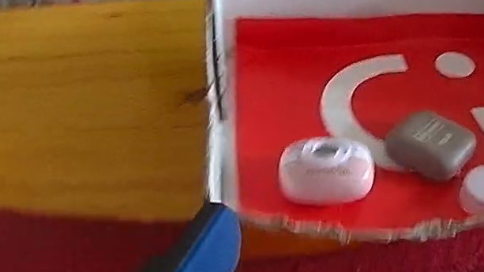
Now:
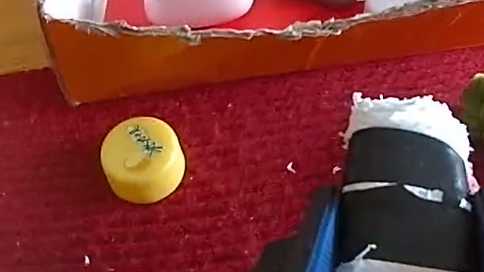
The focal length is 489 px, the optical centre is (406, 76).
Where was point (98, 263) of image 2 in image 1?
out of view
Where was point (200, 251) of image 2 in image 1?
out of view
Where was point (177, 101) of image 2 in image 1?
[314, 263]
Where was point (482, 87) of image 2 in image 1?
out of view
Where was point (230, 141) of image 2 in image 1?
out of view
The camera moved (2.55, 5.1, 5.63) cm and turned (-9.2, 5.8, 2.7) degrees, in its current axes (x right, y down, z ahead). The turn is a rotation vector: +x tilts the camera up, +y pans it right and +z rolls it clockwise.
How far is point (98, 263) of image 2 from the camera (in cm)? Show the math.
Same point in image 1: out of view, so can't triangulate
Estimated depth ≈ 12.6 cm
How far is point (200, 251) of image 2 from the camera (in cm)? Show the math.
Same point in image 1: out of view, so can't triangulate
Estimated depth ≈ 14.0 cm
